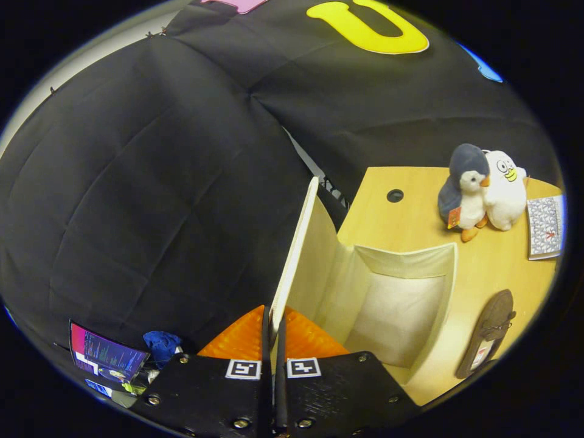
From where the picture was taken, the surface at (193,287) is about 67.7 cm away.
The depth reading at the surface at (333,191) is 110.9 cm.
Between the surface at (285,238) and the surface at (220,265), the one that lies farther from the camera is the surface at (285,238).
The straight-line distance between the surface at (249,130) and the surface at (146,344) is 116.2 cm.
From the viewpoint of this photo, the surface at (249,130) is 72.1 cm away.
